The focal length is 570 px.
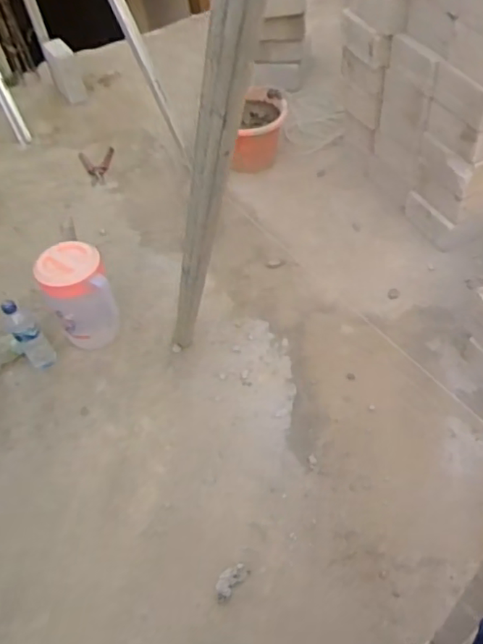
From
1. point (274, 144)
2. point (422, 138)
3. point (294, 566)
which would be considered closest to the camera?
point (294, 566)

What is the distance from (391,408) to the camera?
138.6cm

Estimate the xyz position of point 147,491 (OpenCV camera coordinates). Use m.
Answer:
(-0.212, 0.393, 1.341)

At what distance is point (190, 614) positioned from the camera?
1.161 meters

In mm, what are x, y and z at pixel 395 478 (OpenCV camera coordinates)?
(356, 359, 1278)

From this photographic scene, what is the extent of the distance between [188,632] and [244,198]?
4.625ft

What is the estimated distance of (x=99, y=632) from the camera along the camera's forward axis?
3.898 ft

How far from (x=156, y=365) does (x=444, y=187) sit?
0.963 m

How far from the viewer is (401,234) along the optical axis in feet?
5.988

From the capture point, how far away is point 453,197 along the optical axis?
1.595 m

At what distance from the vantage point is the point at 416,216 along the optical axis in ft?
5.883

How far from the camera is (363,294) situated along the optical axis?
5.467ft

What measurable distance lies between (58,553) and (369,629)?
2.256 ft

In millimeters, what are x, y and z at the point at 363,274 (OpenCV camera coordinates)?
(377, -143, 1723)

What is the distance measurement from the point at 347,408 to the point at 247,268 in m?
0.623

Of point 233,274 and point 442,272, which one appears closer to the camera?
point 442,272

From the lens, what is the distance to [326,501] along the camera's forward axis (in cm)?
126.5

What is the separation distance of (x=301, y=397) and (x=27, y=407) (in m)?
0.707

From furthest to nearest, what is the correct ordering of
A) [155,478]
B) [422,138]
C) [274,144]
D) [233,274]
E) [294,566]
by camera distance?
1. [274,144]
2. [233,274]
3. [422,138]
4. [155,478]
5. [294,566]

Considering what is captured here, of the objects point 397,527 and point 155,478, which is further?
point 155,478

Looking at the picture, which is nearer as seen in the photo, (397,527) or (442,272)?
(397,527)

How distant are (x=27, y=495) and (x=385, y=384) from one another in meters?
0.889

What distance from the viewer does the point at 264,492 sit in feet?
4.212
